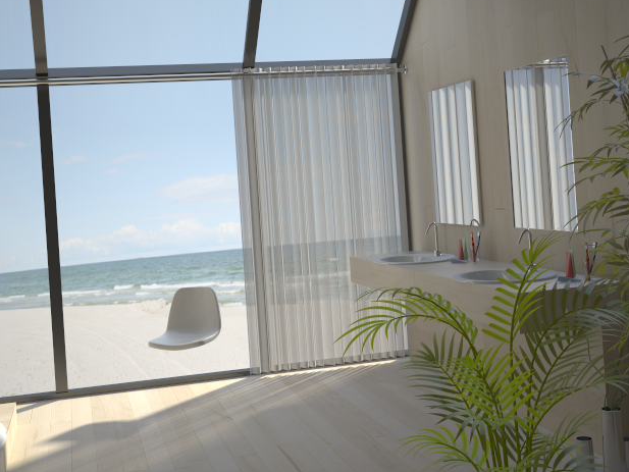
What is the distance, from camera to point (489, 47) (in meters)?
5.09

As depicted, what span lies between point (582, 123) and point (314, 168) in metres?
2.37

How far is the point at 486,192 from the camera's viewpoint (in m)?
5.30

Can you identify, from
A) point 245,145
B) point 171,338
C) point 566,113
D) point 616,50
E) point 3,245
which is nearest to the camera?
point 616,50

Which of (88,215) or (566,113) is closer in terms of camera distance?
(566,113)

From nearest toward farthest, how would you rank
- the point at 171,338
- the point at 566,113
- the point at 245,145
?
the point at 566,113 < the point at 171,338 < the point at 245,145

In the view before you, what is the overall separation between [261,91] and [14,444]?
272 cm

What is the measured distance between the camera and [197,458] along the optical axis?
4.48 m

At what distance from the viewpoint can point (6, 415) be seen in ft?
16.6

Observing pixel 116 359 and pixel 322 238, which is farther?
pixel 116 359

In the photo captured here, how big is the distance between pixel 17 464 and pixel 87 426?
2.18ft

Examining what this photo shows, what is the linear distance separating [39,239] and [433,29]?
1141 centimetres

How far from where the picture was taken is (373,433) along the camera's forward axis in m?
4.70

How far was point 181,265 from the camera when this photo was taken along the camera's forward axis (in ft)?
53.5

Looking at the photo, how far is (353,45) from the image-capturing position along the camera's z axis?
53.3ft

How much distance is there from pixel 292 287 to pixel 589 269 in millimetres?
2513

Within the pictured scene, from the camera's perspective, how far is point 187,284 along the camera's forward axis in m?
16.3

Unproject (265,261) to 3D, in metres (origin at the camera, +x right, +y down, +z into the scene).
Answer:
(-0.33, 0.17, 6.20)

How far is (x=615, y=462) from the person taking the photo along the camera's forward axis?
378 centimetres

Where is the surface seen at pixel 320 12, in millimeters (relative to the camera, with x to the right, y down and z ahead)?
(112, -4067, 16216)

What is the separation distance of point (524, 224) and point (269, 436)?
5.78 ft

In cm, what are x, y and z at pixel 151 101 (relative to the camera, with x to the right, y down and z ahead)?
(-293, -242, 1606)

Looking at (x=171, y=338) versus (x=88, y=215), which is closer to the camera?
(x=171, y=338)
